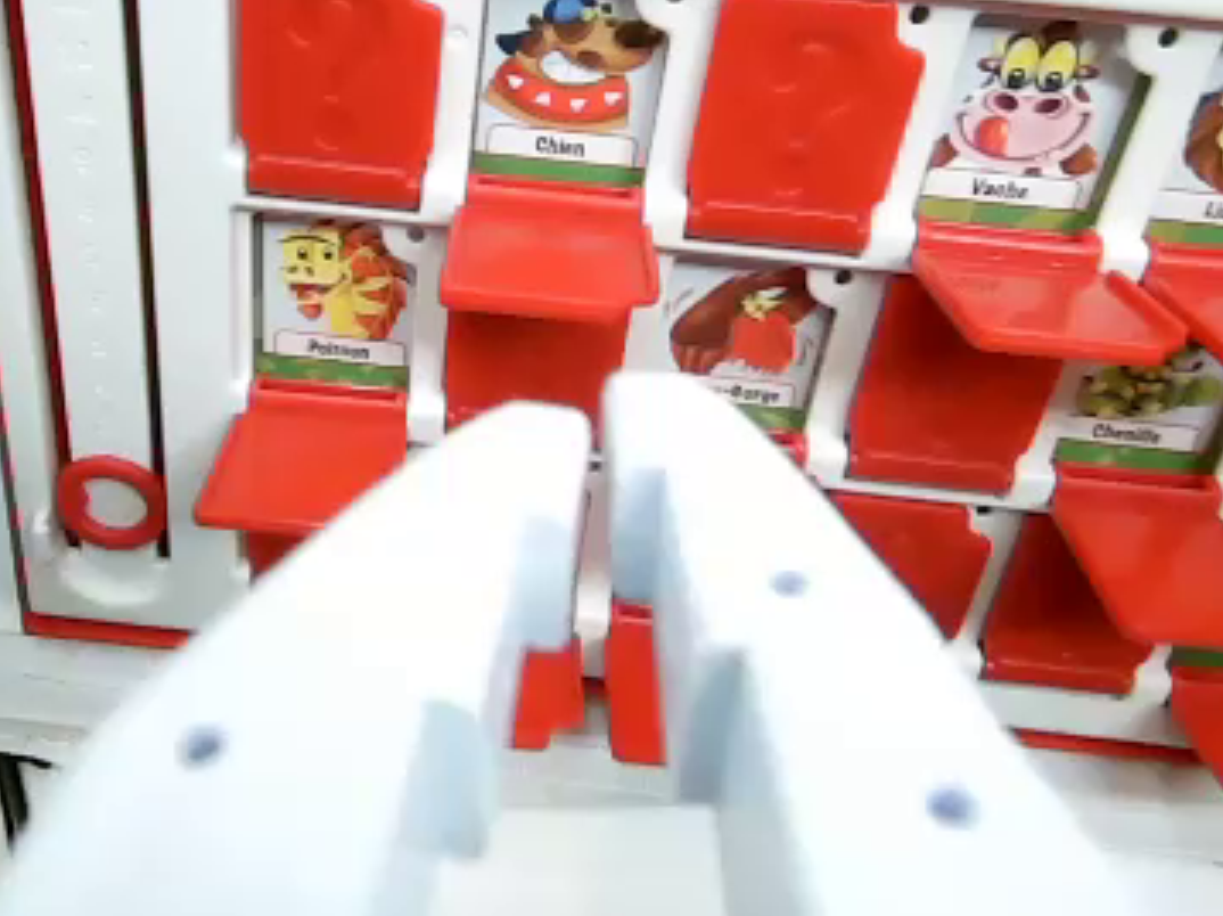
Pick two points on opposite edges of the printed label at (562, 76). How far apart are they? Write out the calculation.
Physical span ≈ 2.5 cm
Edge pixels: (484, 70), (657, 85)
Span in the image = √((657 − 484)² + (85 − 70)²) = 174 px
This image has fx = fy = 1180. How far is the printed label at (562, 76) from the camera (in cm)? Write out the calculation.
Depth = focal length × physical span ÷ span in the image = 1180 × 2.5 ÷ 174 = 17.0 cm
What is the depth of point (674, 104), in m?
0.165
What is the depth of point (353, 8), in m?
0.159
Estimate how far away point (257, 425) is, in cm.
18.6
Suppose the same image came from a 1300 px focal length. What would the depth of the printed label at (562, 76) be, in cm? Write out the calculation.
Depth = focal length × physical span ÷ span in the image = 1300 × 2.5 ÷ 174 = 18.7 cm
